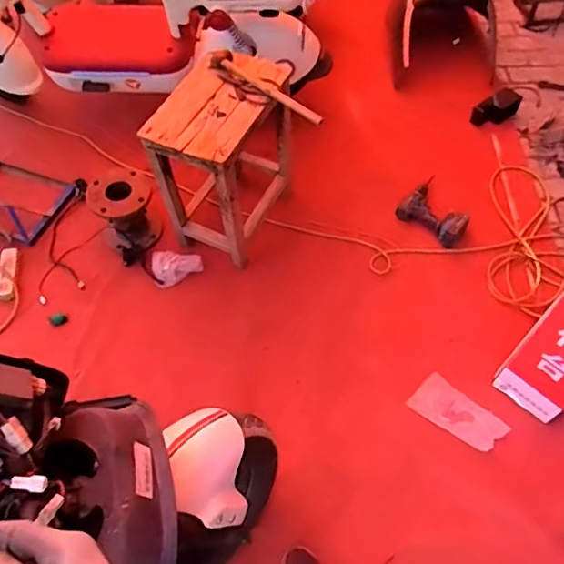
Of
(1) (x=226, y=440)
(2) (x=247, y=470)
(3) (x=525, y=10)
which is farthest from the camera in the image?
(3) (x=525, y=10)

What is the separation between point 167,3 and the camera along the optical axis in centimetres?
158.7

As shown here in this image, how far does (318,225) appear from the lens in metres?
1.715

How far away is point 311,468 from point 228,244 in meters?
0.672

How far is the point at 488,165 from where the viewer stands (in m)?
1.894

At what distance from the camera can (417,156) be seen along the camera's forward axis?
1.908 m

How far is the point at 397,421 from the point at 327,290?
0.480m

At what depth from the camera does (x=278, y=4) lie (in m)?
1.590

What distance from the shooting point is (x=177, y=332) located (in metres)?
1.525

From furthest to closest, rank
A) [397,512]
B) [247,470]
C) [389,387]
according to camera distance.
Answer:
[389,387] > [397,512] > [247,470]

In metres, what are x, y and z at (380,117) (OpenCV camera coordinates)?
(0.382, -0.635, 2.008)

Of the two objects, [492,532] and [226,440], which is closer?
[226,440]

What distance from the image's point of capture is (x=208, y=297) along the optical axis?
1.618 m

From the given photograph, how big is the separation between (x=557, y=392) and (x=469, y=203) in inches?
30.46

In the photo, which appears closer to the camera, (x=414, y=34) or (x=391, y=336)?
(x=391, y=336)

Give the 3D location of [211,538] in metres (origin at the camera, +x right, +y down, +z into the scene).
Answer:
(-0.128, 0.465, 0.943)

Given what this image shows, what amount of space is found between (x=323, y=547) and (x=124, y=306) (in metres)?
0.886

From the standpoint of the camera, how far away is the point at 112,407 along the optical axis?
86.9cm

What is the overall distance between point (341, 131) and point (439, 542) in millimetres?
1377

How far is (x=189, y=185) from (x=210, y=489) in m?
1.083

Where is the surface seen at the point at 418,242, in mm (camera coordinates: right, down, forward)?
(453, -131, 1719)

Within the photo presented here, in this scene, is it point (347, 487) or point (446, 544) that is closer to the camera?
point (446, 544)

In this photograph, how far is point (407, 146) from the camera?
6.347 ft
